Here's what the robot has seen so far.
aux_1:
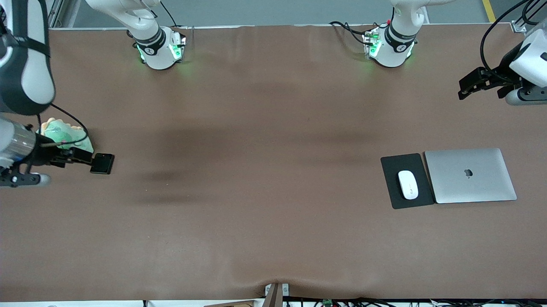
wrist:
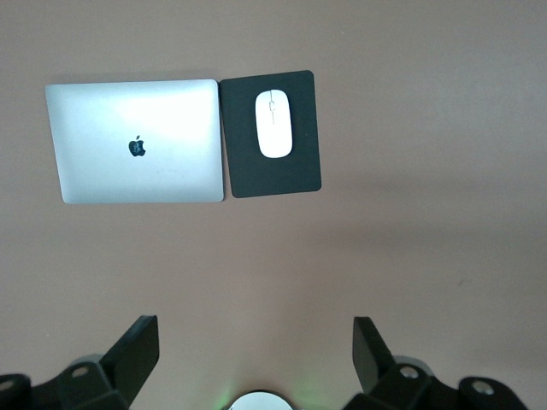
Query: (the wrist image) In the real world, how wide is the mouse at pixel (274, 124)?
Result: About 5.9 cm
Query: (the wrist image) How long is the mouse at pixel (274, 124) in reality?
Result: About 11.2 cm
